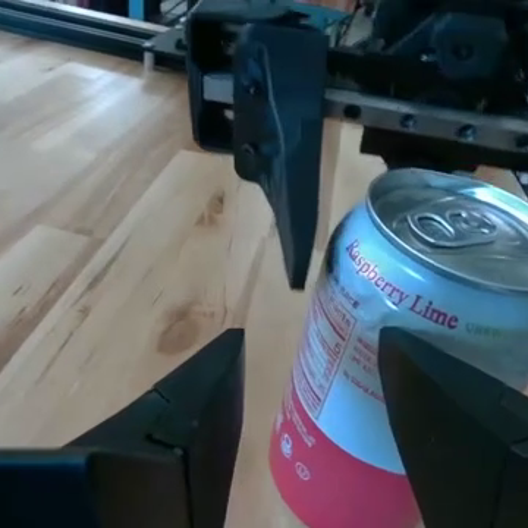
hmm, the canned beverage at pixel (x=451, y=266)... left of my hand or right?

I'm going with right.

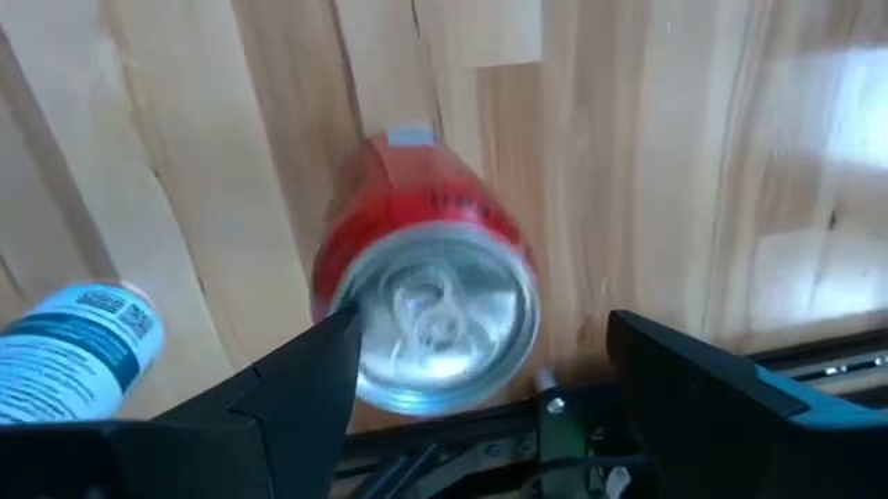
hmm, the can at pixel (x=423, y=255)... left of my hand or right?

I'm going with left.

